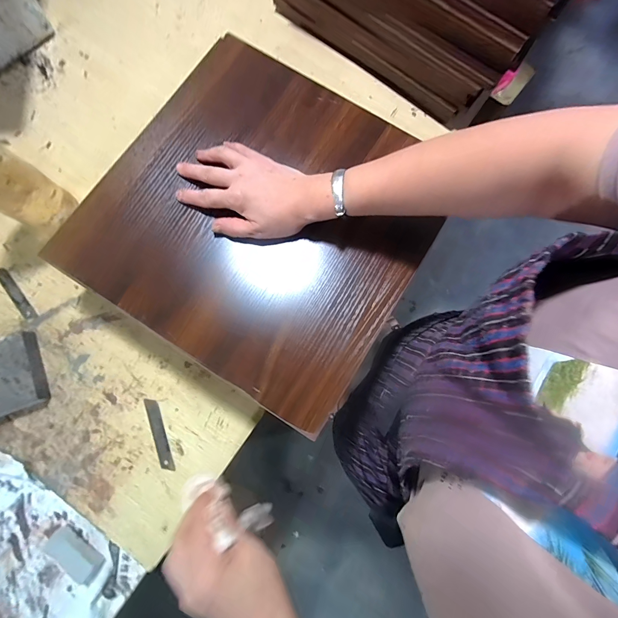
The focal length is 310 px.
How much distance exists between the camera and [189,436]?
1.400ft

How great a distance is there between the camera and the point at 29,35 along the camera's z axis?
51.6cm

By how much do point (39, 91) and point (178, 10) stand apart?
0.280m

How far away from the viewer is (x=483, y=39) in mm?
407

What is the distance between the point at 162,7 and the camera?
1.861 feet

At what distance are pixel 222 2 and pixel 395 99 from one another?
0.358 meters

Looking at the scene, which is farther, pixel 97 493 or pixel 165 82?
pixel 165 82

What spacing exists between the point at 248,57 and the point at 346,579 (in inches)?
67.36

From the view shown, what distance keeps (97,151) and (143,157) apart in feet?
0.651

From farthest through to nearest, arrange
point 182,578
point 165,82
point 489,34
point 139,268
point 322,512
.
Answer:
point 322,512 → point 165,82 → point 489,34 → point 139,268 → point 182,578

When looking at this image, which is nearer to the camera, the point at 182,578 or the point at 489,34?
the point at 182,578

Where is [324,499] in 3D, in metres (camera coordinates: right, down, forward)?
(0.061, 0.767, 1.258)

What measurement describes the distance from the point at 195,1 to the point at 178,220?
0.489 metres

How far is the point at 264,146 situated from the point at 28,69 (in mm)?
480

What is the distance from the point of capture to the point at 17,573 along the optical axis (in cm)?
39.9

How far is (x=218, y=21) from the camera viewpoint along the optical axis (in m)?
0.558

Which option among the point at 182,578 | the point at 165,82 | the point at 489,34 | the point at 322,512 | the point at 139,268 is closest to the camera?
the point at 182,578

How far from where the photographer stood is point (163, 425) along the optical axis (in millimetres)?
428

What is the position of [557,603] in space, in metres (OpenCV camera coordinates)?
(0.120, 0.142, 0.151)

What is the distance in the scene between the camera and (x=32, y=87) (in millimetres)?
524

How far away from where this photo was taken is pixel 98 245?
36.3cm

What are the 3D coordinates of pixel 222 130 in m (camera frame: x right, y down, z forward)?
(-0.110, -0.227, 0.399)
